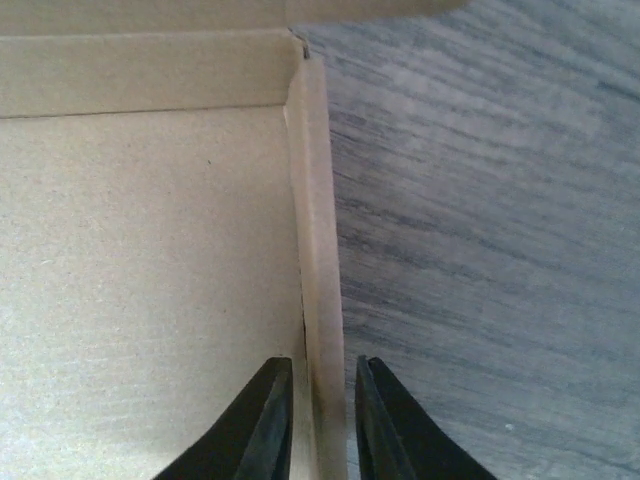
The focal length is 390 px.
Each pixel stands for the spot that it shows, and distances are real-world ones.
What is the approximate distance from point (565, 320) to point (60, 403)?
141mm

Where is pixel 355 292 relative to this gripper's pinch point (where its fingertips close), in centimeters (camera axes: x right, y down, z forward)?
(0.9, -2.0, 1.1)

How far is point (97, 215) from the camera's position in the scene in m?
0.098

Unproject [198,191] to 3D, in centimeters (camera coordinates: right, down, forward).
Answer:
(-3.1, -1.2, 10.0)

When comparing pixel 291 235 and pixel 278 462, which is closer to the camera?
pixel 278 462

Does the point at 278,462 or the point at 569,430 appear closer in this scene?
the point at 278,462

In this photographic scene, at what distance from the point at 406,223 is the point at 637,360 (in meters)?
0.082

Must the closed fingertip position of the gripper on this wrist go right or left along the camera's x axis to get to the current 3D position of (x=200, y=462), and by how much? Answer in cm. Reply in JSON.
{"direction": "left", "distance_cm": 1.8}

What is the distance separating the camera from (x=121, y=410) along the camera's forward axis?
0.334 feet

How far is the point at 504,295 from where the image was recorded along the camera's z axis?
0.110 meters

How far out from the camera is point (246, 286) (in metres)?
0.102

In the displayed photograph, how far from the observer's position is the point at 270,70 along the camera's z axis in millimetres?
84

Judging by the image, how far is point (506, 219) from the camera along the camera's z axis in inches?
4.29

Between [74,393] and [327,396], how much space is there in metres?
0.068

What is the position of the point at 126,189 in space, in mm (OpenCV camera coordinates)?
(-49, -13, 98)

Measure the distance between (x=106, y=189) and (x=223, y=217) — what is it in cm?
3.0

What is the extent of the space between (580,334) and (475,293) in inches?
1.38

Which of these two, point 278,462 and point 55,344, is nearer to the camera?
point 278,462

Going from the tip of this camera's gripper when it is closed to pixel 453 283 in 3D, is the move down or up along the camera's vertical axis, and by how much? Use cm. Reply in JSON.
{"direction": "up", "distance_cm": 2.2}

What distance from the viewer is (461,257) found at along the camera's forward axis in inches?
4.27

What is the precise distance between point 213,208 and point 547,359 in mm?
104

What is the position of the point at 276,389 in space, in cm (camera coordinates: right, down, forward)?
(-0.8, 2.9, 7.5)

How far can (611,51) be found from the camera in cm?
10.9

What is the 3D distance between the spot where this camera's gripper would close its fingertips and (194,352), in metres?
0.035

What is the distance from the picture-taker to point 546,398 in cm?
11.3
